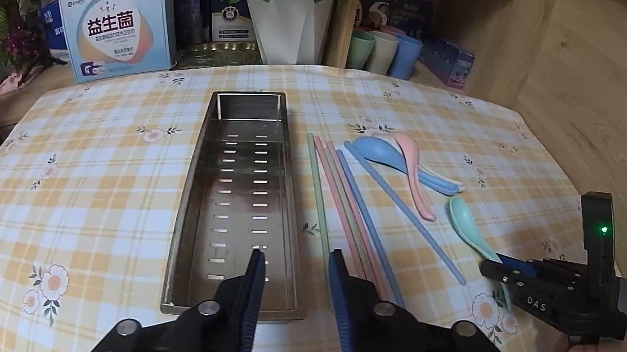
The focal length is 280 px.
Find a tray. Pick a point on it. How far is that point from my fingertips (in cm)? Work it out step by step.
Where the fingertips would meet: at (294, 257), depth ≈ 13.1 cm
Tray: at (238, 195), depth ≈ 27.8 cm
Ahead = object depth - fingertip depth = 27.8 - 13.1 = 14.7 cm
Right of the fingertips ≈ -5.8 cm
Down from the fingertips ≈ -2.4 cm
Straight-line distance = sqrt(ahead^2 + right^2 + down^2) = sqrt(14.7^2 + (-5.8)^2 + (-2.4)^2) = 16.0 cm
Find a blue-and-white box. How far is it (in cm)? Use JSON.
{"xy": [118, 25], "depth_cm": 43.0}
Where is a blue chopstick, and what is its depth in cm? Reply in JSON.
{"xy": [348, 145], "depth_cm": 34.9}
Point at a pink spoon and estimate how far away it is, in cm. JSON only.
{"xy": [408, 147], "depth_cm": 33.2}
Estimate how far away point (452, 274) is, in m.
0.236
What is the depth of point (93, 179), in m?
0.269
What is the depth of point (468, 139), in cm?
42.0
